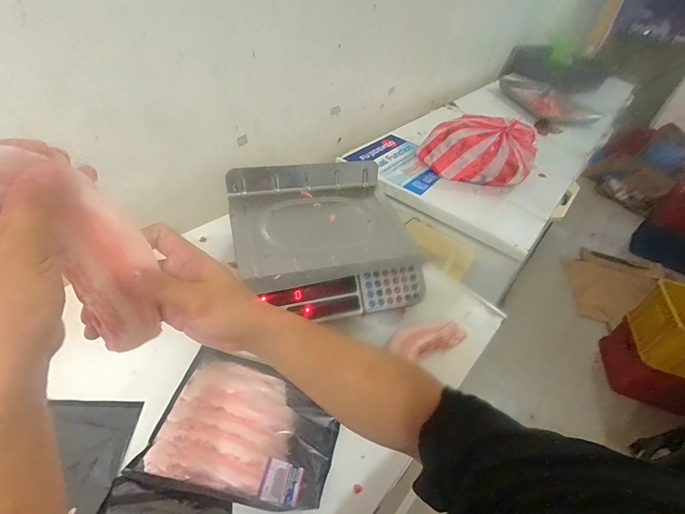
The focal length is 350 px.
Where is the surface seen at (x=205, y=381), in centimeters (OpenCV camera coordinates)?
(-20.6, 18.8, 53.1)

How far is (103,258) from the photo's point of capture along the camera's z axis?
268 millimetres

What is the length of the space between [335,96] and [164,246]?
962 millimetres

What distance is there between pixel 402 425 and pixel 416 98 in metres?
1.47

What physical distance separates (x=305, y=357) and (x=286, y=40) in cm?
85.0

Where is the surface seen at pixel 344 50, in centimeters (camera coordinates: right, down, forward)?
(0.7, -61.9, 105.1)

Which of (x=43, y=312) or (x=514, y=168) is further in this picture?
(x=514, y=168)

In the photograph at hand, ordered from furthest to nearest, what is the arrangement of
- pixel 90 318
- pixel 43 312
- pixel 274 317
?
1. pixel 274 317
2. pixel 90 318
3. pixel 43 312

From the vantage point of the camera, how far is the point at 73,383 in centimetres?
53.8

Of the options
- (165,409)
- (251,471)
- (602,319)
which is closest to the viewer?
(251,471)

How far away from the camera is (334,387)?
0.38 m

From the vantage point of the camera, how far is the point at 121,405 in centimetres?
52.0

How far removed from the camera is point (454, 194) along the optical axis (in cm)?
101.2

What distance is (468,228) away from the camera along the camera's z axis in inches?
37.78

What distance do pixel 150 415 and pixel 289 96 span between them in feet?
2.79

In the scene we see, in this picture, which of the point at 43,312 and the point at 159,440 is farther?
the point at 159,440

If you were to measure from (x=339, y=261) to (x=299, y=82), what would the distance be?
619mm

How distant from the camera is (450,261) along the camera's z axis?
1073 millimetres

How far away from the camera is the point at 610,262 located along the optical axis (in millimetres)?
2073

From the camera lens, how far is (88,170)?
0.840ft

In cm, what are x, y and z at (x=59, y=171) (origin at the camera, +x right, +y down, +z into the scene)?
(-18.9, -5.7, 23.4)

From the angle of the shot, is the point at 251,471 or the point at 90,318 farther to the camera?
the point at 251,471

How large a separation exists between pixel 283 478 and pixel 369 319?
313 mm
